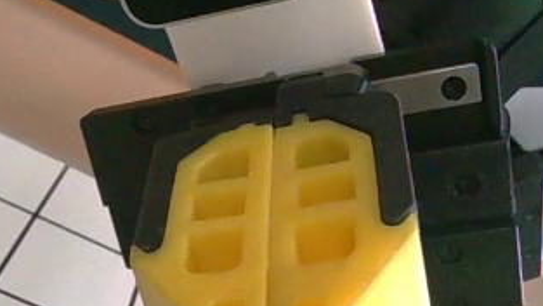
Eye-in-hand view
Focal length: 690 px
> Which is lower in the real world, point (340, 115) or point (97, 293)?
Point (97, 293).
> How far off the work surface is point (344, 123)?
31.0 cm.
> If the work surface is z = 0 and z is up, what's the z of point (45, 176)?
0.0 cm.
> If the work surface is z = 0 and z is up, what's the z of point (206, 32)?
30.2 cm.
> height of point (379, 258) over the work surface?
30.6 cm.
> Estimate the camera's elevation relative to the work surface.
35.2 cm.
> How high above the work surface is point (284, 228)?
29.8 cm.
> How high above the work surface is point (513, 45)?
32.8 cm.
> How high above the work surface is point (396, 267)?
30.6 cm.
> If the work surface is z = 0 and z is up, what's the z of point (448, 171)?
30.4 cm.
